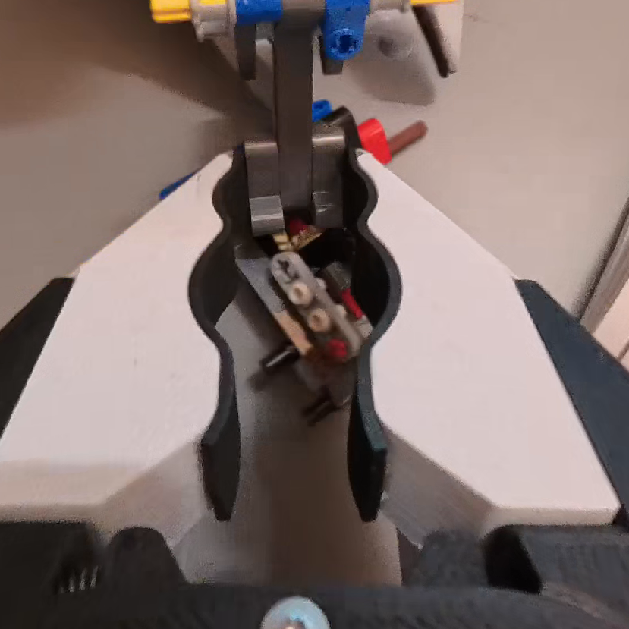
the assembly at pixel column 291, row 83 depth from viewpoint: 12 centimeters
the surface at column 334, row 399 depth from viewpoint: 16 centimeters
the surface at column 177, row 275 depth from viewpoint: 9 centimeters
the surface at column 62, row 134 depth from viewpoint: 18 centimeters
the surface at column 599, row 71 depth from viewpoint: 18 centimeters
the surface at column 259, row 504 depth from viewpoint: 17 centimeters
